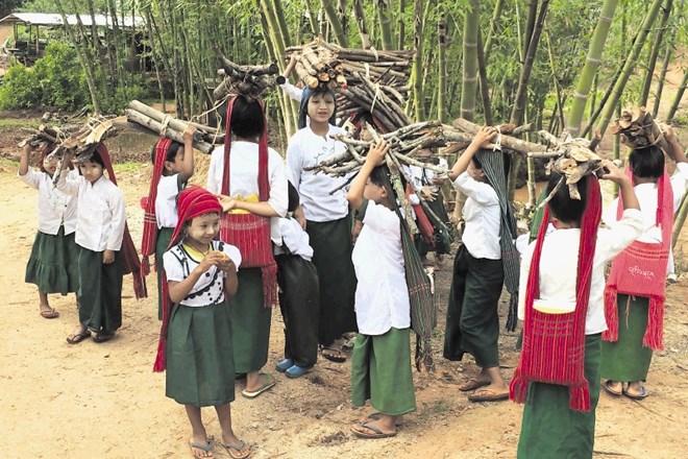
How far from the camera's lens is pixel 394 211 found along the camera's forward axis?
357cm

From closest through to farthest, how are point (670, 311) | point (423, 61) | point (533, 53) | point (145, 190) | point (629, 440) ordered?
1. point (629, 440)
2. point (533, 53)
3. point (670, 311)
4. point (423, 61)
5. point (145, 190)

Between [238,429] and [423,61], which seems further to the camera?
[423,61]

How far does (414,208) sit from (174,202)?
1509 millimetres

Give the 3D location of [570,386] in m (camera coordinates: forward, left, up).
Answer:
(2.91, -0.88, -0.61)

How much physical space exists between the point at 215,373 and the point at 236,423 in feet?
1.95

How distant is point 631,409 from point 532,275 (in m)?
1.57

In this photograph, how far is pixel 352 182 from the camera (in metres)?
3.40

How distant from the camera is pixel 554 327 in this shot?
291 cm

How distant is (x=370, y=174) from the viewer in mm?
3479

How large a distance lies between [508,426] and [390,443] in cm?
62

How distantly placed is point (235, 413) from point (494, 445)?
4.53 ft

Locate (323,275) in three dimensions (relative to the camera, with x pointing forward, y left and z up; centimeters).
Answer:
(462, 13, -29)

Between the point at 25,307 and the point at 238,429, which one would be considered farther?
the point at 25,307

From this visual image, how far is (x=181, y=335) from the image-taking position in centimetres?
339

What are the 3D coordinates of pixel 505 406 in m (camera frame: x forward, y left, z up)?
(3.99, -0.86, -0.95)

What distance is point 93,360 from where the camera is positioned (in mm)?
4793

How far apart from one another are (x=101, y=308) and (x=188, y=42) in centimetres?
705

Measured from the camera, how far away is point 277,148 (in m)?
12.2

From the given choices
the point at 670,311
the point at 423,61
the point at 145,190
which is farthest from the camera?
the point at 145,190

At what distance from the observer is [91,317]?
16.4ft

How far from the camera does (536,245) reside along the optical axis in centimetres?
296

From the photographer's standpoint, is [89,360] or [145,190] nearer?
[89,360]
